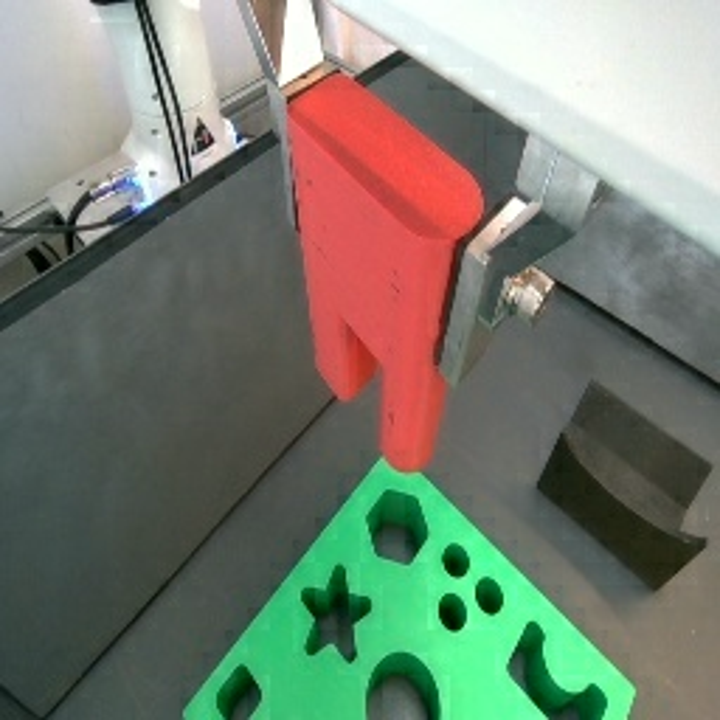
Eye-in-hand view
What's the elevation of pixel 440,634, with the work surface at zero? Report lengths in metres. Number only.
0.048
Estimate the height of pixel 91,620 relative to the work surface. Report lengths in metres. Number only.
0.024
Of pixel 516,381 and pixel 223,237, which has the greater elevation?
pixel 223,237
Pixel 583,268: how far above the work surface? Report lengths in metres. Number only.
0.030
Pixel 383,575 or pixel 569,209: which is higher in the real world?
pixel 569,209
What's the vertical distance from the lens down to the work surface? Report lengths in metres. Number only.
0.400
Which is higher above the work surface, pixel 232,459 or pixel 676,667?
pixel 232,459
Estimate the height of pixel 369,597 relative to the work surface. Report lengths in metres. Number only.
0.049
